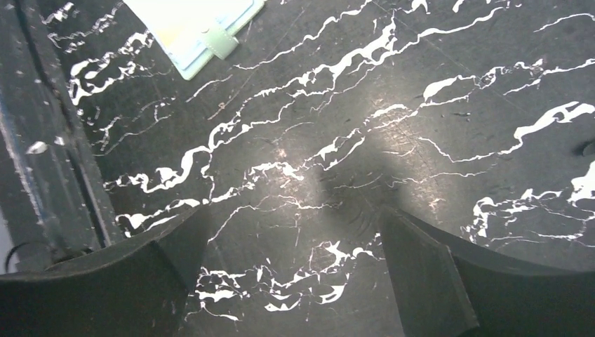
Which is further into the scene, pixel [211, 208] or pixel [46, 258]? Pixel [46, 258].
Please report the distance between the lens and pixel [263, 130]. 27.9cm.
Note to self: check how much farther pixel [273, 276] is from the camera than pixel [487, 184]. 4.8cm.
